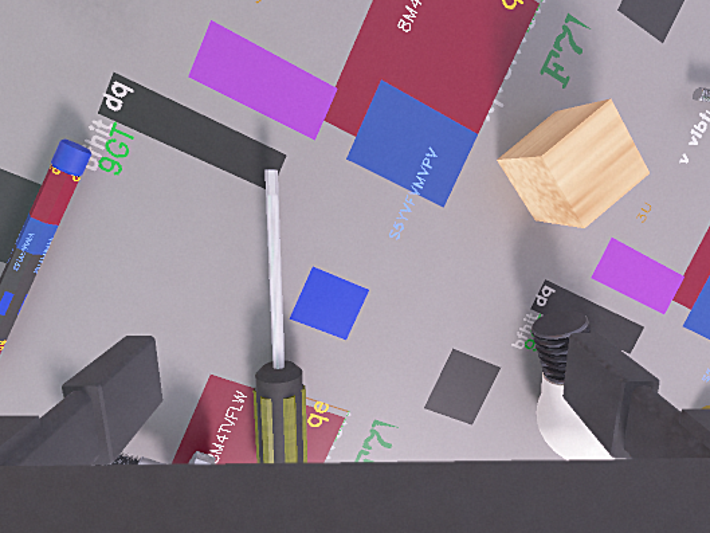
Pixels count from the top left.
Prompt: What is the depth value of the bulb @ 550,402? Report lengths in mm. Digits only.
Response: 212

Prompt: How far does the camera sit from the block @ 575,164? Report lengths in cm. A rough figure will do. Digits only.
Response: 18

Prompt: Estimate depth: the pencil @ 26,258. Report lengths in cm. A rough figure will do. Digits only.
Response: 17

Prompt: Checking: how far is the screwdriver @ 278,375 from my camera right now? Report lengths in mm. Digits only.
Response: 191

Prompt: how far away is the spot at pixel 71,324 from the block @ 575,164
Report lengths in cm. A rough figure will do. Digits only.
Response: 21

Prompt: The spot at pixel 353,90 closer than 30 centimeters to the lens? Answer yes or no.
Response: Yes

